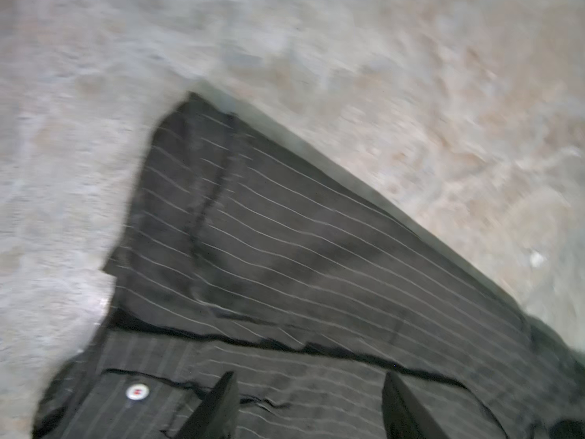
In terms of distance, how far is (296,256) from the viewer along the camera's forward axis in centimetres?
20.5

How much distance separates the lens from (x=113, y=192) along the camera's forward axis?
17.0 cm

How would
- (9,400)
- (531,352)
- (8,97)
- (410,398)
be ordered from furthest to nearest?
(531,352)
(9,400)
(8,97)
(410,398)

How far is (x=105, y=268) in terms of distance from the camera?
17.6cm

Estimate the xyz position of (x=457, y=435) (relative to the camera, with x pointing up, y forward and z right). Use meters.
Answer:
(-0.224, 0.272, 0.184)

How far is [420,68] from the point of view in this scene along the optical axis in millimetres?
204

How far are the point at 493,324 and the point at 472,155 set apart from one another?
0.154 m

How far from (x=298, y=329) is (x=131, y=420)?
5.04 inches

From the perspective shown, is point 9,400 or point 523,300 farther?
point 523,300

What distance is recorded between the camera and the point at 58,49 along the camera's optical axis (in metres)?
0.154

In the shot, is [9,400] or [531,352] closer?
[9,400]

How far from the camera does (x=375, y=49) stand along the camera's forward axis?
7.61 inches

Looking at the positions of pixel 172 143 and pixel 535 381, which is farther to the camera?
pixel 535 381

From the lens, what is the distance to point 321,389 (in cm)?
22.4

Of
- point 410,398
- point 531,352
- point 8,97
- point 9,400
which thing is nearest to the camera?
point 410,398

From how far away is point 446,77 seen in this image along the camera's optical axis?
0.210m

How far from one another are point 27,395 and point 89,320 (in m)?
0.060

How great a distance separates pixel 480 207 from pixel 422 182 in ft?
0.238

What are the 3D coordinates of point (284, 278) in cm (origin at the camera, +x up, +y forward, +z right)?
(-4.4, 20.6, -0.5)

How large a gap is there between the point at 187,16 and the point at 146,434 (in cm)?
26.0

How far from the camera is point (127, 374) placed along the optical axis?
177mm

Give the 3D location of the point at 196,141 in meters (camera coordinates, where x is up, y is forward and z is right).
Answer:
(0.044, 0.168, -0.058)

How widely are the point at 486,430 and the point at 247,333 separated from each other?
295 millimetres
